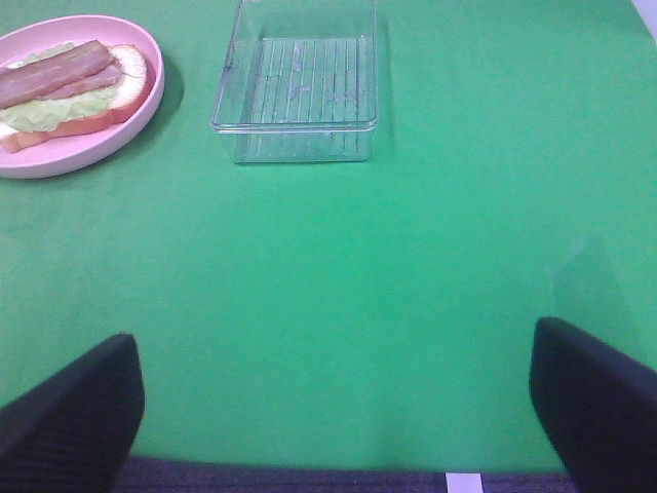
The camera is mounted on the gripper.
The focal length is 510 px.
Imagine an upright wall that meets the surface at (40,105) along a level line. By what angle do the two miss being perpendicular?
3 degrees.
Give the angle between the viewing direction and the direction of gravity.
33 degrees.
